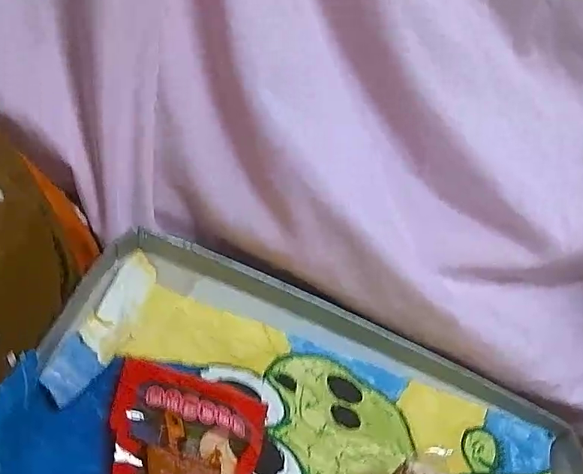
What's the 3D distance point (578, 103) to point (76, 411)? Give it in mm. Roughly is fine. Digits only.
405
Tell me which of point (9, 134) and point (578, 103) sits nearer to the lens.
point (9, 134)
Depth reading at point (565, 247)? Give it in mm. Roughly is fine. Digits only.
379
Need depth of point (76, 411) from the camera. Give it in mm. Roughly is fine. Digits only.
221
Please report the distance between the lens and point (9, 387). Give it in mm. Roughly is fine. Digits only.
184
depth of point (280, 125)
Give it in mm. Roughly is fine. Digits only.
317
